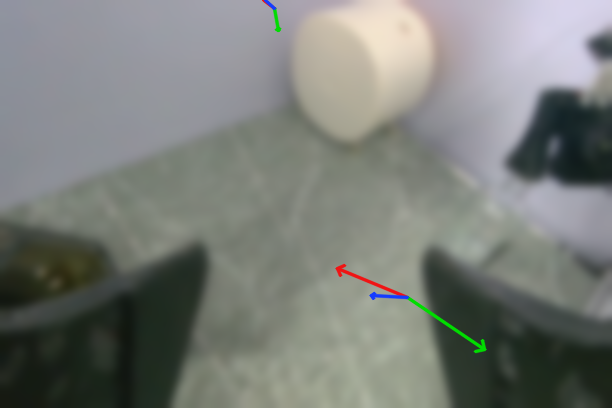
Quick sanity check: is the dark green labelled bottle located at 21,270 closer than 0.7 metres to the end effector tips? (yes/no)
Yes.
